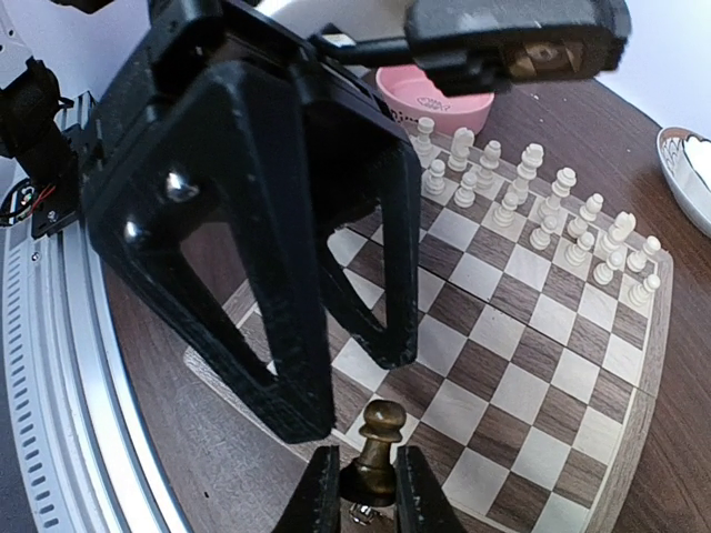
Give me the range from the camera to the spot at pixel (x=180, y=313). Tell me briefly. The depth is 8.3 cm.
Along the viewing direction, how far away is the spot at pixel (x=462, y=441)? Tell me briefly. 19.0 cm, roughly.
Let me know the depth of the spot at pixel (x=464, y=352). Tell me briefly. Depth: 21.8 cm.
Who is nearer to the camera, the spot at pixel (x=514, y=131) or the spot at pixel (x=480, y=389)? Tell me briefly. The spot at pixel (x=480, y=389) is the nearer one.
Is it the case that the spot at pixel (x=240, y=300) is closer to the camera than the spot at pixel (x=451, y=53)? Answer yes or no. no
how far is it the spot at pixel (x=462, y=441) to the spot at pixel (x=240, y=300)
Tell me briefly. Estimated: 16.2 cm.
